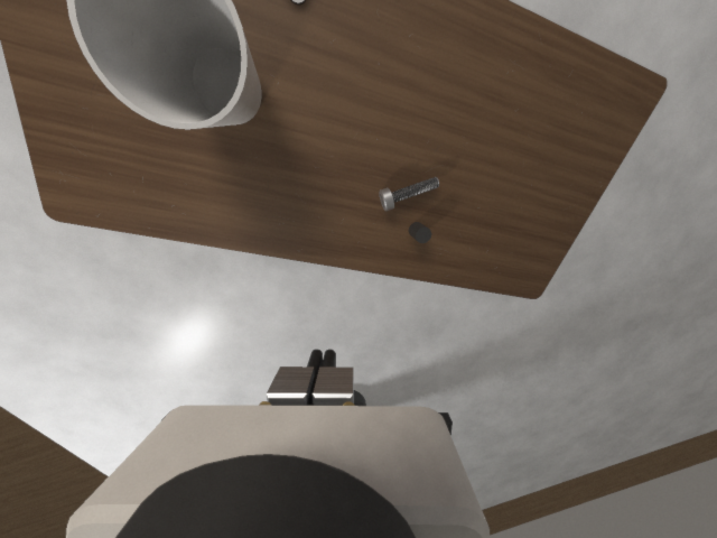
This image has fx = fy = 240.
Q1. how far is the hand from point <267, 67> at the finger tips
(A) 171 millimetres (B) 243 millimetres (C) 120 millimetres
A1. B

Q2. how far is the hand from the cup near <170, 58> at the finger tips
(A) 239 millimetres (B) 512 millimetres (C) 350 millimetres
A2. A

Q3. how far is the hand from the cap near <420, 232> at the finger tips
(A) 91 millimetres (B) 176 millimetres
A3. B

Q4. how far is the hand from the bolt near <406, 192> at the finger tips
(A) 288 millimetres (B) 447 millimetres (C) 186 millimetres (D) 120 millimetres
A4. C

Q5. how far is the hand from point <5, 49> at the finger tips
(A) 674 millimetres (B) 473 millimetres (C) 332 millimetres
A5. C

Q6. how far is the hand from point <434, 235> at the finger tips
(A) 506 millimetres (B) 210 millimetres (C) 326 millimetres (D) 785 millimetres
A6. B

